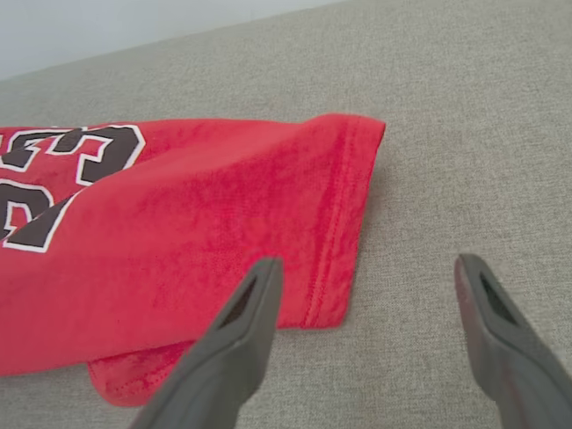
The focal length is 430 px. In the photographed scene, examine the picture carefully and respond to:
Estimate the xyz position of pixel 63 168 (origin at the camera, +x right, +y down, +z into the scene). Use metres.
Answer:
(-0.120, -0.025, 0.271)

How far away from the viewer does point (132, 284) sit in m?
0.22

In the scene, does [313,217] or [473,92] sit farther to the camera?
[473,92]

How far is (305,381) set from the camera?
19.5cm

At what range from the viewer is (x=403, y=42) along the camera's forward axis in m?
0.33

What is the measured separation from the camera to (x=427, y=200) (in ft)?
0.74

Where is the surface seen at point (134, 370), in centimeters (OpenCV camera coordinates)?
(-7.2, 7.6, 22.1)

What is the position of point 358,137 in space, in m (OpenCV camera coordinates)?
(0.035, -0.038, 0.209)

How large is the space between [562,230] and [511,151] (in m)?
0.06

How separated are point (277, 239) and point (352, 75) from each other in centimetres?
16.3

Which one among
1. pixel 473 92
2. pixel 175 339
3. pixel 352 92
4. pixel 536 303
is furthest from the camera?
pixel 352 92

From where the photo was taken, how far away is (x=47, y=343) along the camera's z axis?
0.23 meters

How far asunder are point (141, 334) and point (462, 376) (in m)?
0.15

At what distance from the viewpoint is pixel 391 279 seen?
206 millimetres

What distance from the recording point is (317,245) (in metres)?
0.21

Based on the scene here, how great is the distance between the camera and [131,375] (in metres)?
0.22

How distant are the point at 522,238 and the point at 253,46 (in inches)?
11.57

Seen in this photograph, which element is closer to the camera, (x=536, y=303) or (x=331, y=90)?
(x=536, y=303)

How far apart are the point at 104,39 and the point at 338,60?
46.0 cm

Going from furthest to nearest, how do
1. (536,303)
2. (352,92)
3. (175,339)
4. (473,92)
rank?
(352,92), (473,92), (175,339), (536,303)

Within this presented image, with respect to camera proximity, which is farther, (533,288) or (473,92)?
(473,92)

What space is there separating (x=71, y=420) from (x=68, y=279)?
2.82 inches

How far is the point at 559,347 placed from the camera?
0.16 m
